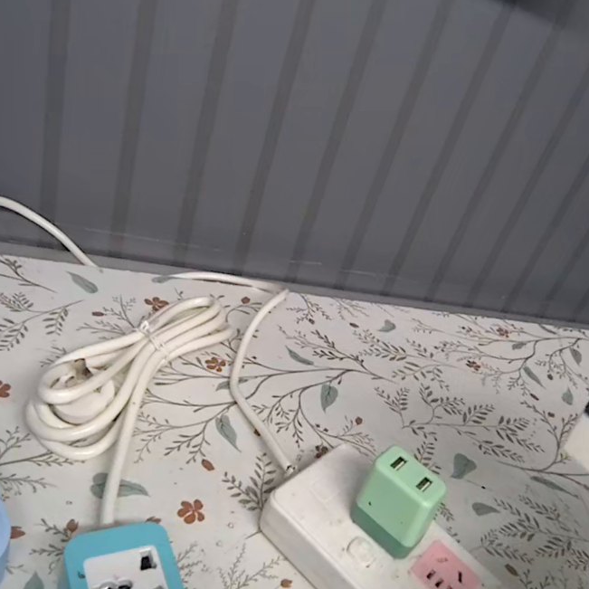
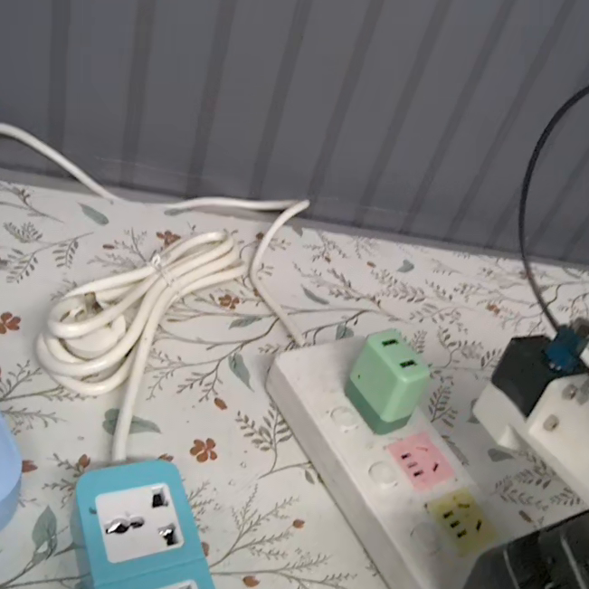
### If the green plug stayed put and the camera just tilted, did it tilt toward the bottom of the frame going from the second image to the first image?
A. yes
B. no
B.

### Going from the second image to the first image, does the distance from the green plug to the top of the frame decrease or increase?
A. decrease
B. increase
B.

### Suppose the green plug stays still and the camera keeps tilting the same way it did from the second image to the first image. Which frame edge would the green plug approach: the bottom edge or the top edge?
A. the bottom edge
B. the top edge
A.

